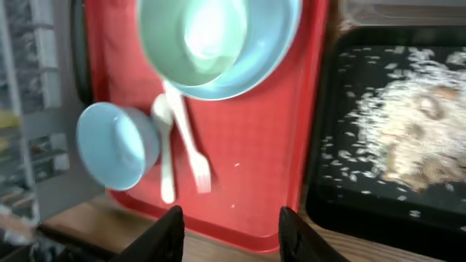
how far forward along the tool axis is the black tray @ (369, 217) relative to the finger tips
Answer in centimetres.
11.4 centimetres in the pointing direction.
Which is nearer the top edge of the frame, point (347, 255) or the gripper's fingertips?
The gripper's fingertips are closer to the top edge than point (347, 255).
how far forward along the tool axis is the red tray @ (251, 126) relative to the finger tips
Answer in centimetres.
18.1 centimetres in the pointing direction.
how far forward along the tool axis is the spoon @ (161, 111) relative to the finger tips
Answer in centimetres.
22.4 centimetres in the pointing direction.
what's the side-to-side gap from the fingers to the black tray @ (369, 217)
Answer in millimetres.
144 millimetres to the right to line up with the black tray @ (369, 217).
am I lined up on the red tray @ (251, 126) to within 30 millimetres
no
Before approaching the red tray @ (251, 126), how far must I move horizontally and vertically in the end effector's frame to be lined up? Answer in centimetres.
In the gripper's own frame, pointing the fingers straight at the red tray @ (251, 126) calls for a shift of 2.3 centimetres to the right and 4.0 centimetres down.
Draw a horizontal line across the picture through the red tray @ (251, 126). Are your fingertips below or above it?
In the picture, the fingertips are below the red tray @ (251, 126).
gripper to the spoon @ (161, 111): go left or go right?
Pretty sure it's left.
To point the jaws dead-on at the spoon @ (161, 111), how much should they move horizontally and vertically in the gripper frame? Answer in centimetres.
The sideways and vertical offset from the gripper's axis to the spoon @ (161, 111) is 9.4 centimetres to the left and 3.7 centimetres down.
